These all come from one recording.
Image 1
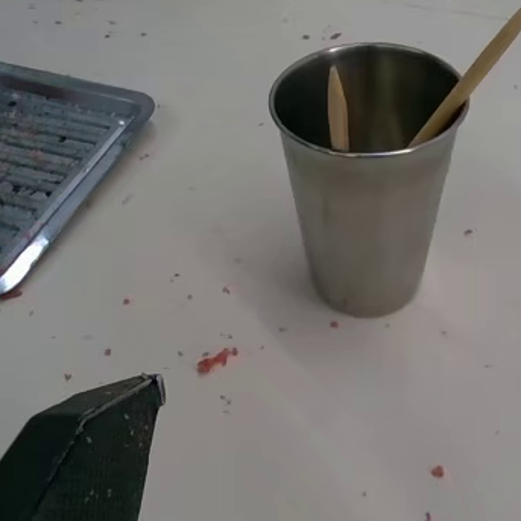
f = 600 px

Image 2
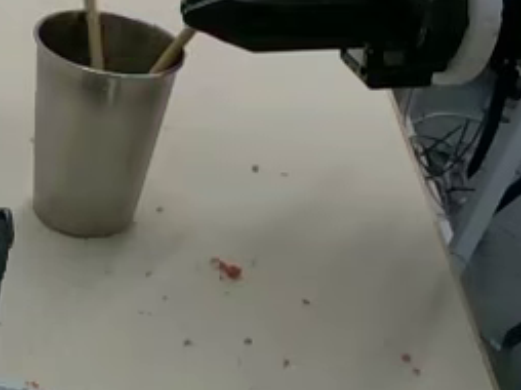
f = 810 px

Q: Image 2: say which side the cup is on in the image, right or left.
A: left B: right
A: A: left
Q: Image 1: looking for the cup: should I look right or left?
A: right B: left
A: A: right
